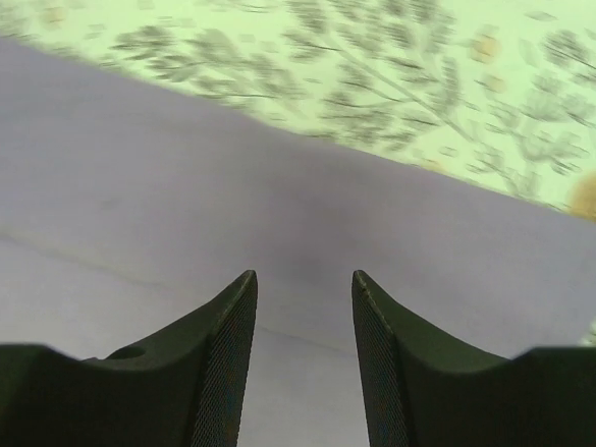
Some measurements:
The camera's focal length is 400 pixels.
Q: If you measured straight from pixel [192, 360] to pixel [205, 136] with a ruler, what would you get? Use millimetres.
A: Best guess: 174mm.
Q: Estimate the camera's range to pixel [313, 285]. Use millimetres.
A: Maybe 227mm.
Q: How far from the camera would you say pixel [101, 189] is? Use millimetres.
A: It's roughly 232mm from the lens.
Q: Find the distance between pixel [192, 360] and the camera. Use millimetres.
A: Roughly 70mm from the viewpoint.
